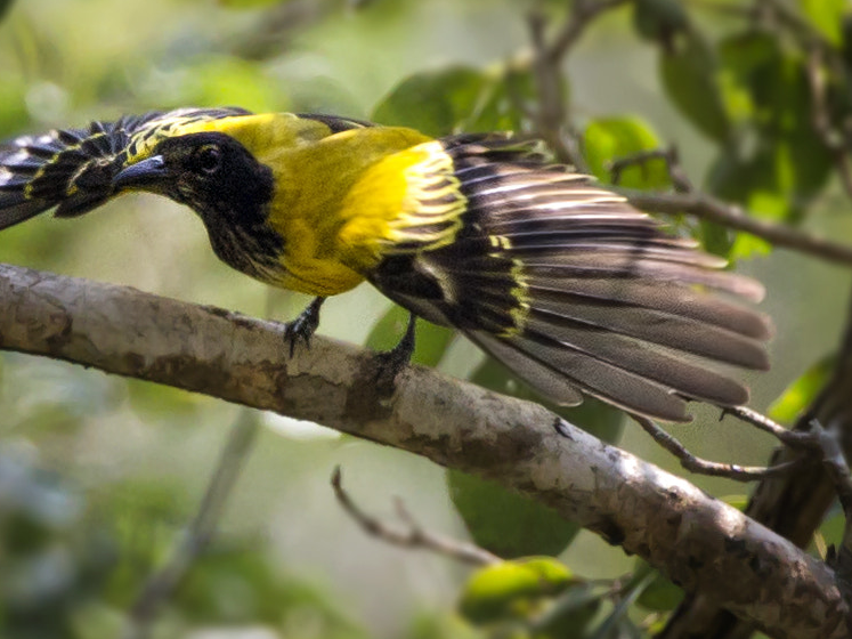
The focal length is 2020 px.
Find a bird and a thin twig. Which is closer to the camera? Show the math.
Bird: pixel (411, 242), depth ≈ 69.5 cm
Thin twig: pixel (411, 531), depth ≈ 84.2 cm
Compare the depths: 69.5 < 84.2
Answer: bird
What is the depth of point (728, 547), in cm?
65.9
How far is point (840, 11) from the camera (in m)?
0.895
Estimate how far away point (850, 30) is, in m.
0.891
